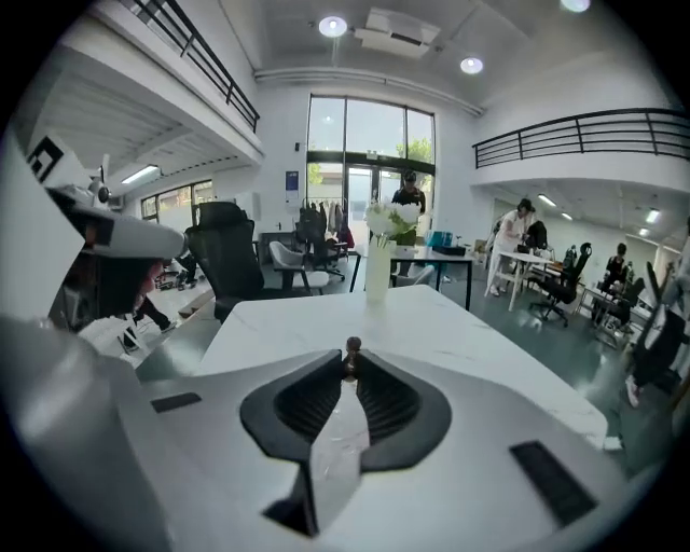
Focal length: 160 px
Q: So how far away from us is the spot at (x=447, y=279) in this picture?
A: Approximately 2.73 m.
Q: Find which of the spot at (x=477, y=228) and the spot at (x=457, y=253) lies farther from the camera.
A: I'd go with the spot at (x=477, y=228).
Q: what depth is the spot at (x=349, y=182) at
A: Its depth is about 3.81 m.
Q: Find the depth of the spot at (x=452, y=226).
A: Maybe 4.00 m.
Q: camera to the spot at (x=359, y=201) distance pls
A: Approximately 3.98 m.
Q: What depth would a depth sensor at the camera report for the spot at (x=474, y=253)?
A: The camera is 4.03 m from the spot at (x=474, y=253).
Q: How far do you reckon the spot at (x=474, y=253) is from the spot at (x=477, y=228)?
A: It's about 0.82 m.
